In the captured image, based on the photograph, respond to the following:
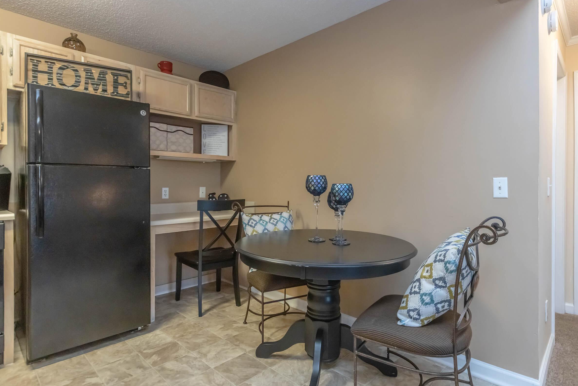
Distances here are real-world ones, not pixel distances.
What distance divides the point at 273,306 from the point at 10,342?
1.82 m

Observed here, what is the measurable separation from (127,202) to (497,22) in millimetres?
2536

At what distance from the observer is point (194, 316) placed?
2.62 m

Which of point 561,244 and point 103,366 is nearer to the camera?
point 103,366

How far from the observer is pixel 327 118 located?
2576 millimetres

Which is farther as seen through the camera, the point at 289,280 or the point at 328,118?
the point at 328,118

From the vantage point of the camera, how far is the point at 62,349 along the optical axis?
1975 millimetres

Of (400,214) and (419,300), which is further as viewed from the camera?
(400,214)

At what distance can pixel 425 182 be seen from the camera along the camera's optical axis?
6.66 feet

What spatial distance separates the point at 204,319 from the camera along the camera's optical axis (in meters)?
2.56

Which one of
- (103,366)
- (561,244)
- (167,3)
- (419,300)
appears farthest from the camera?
(561,244)

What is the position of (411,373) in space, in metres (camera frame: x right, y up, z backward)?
(0.71, -1.04, -1.83)

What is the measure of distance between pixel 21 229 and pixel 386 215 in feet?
8.11

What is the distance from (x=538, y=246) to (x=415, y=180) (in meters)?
0.73

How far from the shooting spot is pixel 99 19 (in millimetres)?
2449

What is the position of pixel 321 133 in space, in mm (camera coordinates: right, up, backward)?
(273, 489, -2620)

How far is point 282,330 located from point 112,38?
285 cm

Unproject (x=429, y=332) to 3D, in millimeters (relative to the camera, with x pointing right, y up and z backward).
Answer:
(580, -575, -1305)

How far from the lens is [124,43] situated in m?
2.87

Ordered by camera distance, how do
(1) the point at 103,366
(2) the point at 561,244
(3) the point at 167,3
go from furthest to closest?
(2) the point at 561,244 → (3) the point at 167,3 → (1) the point at 103,366

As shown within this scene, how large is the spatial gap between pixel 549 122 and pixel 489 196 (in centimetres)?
60

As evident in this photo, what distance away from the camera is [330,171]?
2.55 m

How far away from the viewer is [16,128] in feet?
7.75
